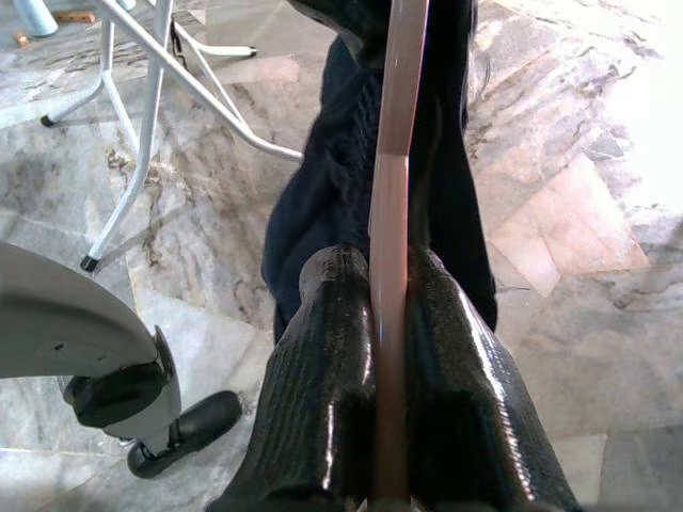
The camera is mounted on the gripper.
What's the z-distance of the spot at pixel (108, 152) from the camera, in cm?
The camera is 104.3 centimeters from the spot at pixel (108, 152).

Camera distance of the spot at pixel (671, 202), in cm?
I'd estimate 96.5 centimeters.

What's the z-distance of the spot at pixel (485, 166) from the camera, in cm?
I'd say 101.9 centimeters.

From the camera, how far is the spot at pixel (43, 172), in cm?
101.7 centimeters.

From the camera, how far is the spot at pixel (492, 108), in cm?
Close to 112.9 centimeters.

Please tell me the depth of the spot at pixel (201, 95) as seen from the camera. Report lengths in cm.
73.0 centimeters, roughly.

